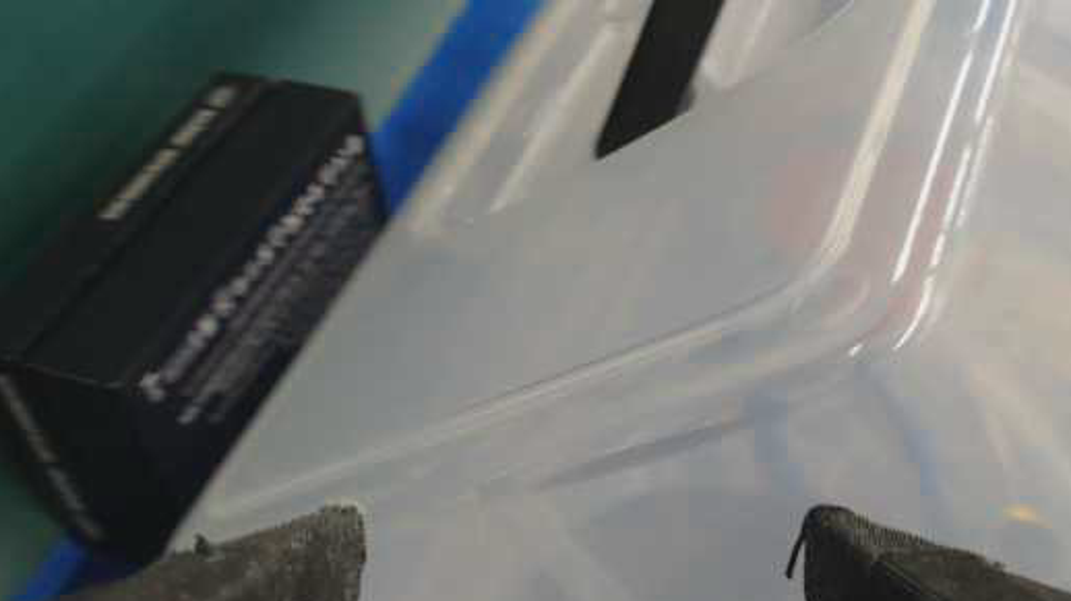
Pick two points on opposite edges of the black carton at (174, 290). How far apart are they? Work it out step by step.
Physical span ≈ 7.0 cm
Opposite edges: (77, 223), (287, 367)
Apparent span = √((287 − 77)² + (367 − 223)²) = 255 px
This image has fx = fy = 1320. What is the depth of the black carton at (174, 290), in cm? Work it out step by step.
Depth = focal length × physical span ÷ apparent span = 1320 × 7.0 ÷ 255 = 36.2 cm
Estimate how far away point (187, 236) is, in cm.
35.2
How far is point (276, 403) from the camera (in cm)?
37.9
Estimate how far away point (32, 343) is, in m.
0.328
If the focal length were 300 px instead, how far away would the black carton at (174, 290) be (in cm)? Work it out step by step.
Depth = focal length × physical span ÷ apparent span = 300 × 7.0 ÷ 255 = 8.2 cm
